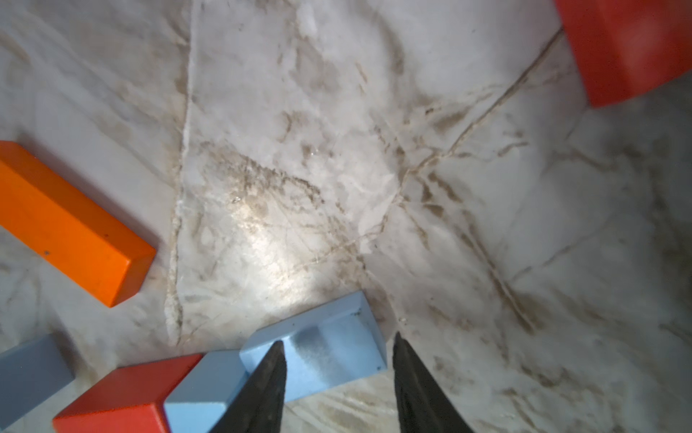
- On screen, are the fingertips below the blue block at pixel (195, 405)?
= no
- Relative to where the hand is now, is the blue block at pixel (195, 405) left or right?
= left
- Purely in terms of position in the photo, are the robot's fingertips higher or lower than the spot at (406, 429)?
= higher
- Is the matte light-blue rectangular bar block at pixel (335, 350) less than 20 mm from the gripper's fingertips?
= yes
